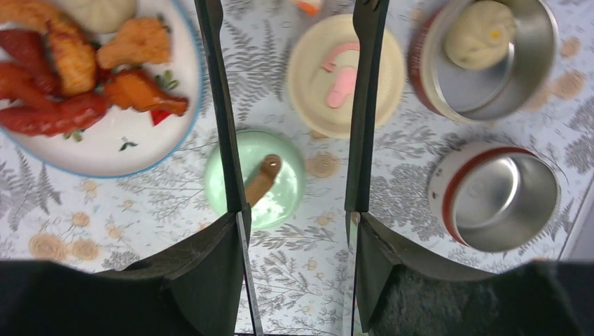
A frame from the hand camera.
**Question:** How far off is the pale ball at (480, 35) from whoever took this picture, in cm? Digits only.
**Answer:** 26.2

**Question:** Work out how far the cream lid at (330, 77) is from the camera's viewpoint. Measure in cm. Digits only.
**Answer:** 29.0

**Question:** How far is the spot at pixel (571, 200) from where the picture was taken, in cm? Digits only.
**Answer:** 37.1

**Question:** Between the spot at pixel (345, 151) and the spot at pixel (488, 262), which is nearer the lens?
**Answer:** spot at pixel (345, 151)

